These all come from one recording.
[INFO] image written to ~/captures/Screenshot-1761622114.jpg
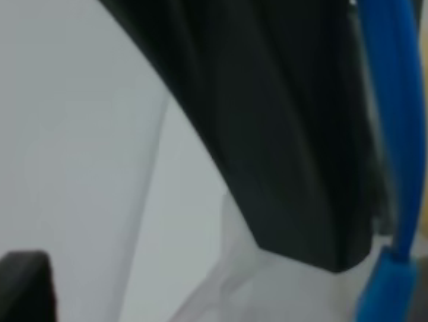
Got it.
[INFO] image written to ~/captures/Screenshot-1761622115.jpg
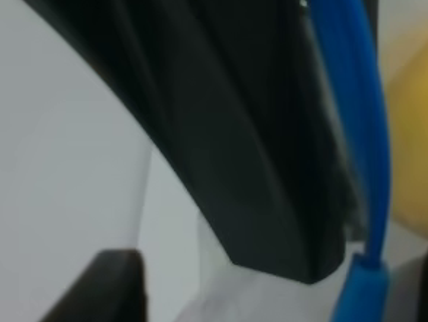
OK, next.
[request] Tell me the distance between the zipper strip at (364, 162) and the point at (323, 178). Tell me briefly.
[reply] Approximately 0.008 m.
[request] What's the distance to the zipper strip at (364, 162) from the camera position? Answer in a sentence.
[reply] It's roughly 0.120 m from the lens.
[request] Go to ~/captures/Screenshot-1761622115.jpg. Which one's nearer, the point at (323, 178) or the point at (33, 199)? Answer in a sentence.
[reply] It looks like the point at (323, 178) is nearer.
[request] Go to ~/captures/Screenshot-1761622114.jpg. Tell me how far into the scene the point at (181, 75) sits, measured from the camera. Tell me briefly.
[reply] Approximately 0.133 m.
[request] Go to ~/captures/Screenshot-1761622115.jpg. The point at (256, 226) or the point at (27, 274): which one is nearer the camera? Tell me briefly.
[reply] The point at (256, 226), it seems.
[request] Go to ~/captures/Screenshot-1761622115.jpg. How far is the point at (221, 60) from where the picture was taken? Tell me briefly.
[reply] About 0.109 m from the camera.
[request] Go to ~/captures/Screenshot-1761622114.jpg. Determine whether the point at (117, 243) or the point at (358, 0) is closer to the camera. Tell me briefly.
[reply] the point at (358, 0)
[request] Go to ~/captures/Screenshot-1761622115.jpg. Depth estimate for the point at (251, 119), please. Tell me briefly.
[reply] 0.116 m.
